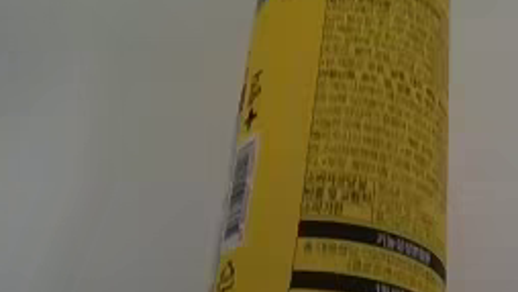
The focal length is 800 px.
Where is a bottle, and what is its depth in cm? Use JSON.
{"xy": [335, 211], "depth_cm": 19.5}
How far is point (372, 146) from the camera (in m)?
0.205
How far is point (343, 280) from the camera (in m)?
0.186
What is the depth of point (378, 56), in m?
0.219
